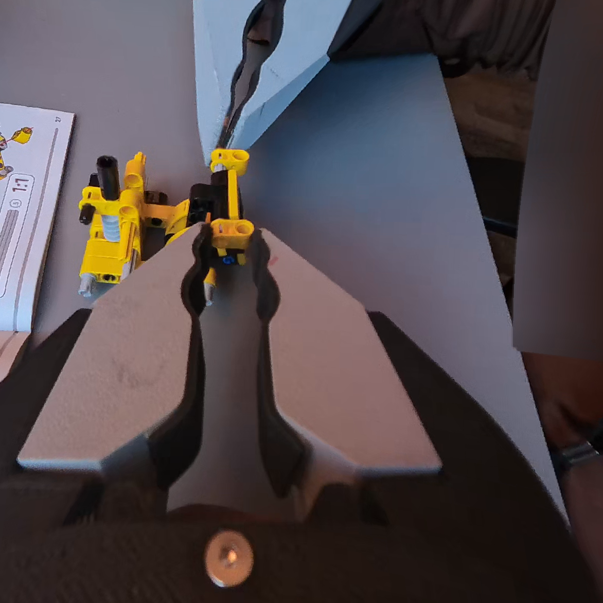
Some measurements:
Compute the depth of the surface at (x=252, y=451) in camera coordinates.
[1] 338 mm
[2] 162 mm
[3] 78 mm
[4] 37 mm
2
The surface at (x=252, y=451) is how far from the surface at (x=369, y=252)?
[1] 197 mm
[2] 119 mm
2
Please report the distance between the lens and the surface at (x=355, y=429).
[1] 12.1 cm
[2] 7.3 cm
2
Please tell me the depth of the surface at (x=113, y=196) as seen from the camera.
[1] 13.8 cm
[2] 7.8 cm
1
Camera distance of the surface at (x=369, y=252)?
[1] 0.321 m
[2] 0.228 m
2
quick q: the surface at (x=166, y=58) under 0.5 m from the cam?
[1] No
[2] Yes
2
